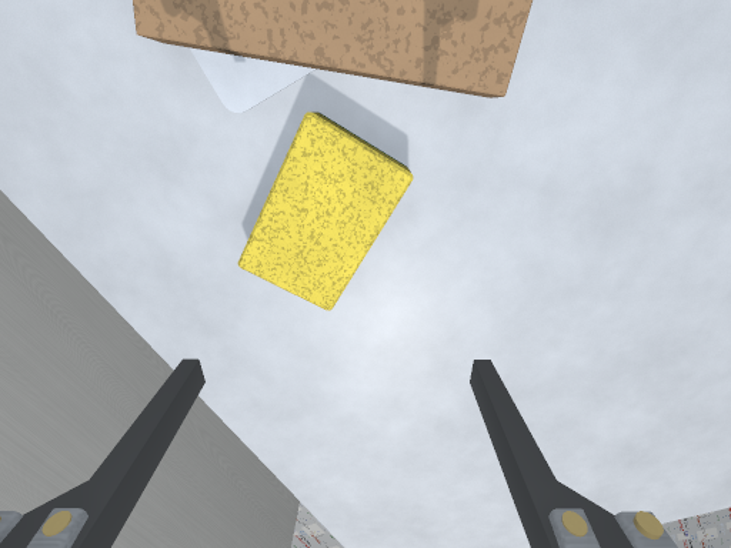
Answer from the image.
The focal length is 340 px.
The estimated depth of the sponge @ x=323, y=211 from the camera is 8.7 inches.
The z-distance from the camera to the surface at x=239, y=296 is 11.2 inches.
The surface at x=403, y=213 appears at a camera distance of 9.9 inches.
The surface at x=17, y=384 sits 14.5 inches from the camera.
